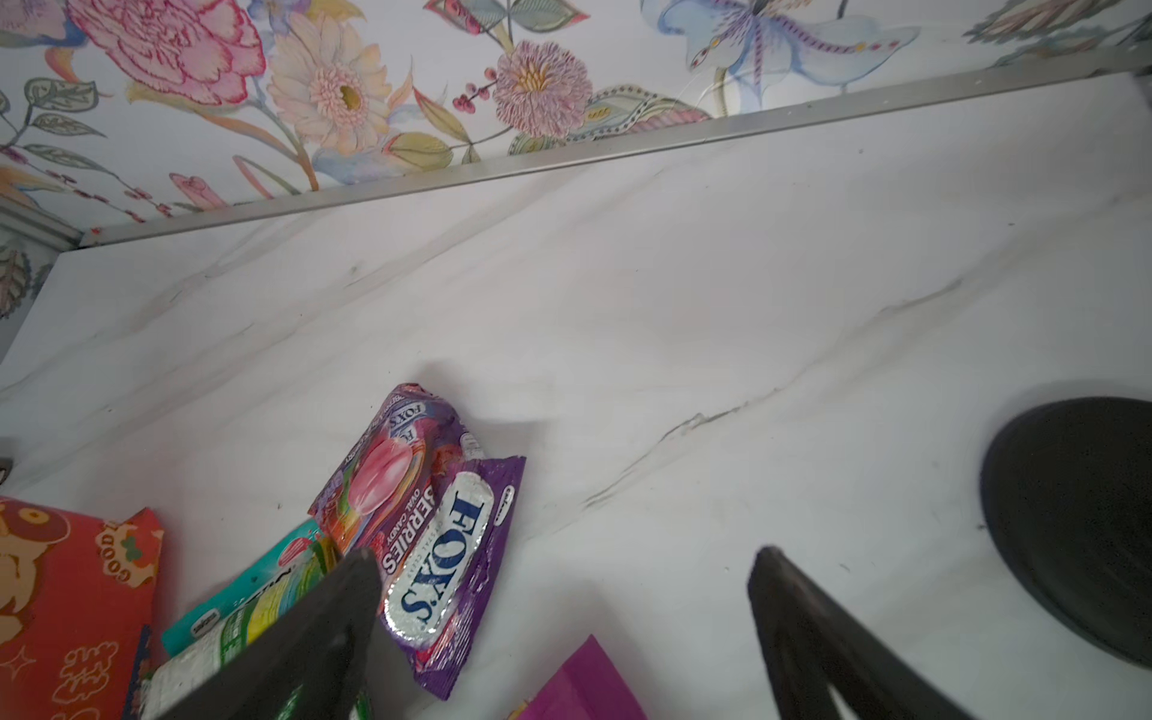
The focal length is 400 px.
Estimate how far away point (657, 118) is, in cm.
37.5
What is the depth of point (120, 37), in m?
0.336
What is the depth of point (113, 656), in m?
0.269
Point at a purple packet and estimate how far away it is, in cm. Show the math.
Position in the image: (438, 593)
Edges: (409, 551), (492, 582)
Apparent size = √((492 − 409)² + (582 − 551)²) = 89 px
True size ≈ 5.3 cm
Distance = focal length × true size / apparent size = 400 × 5.3 / 89 = 23.8 cm
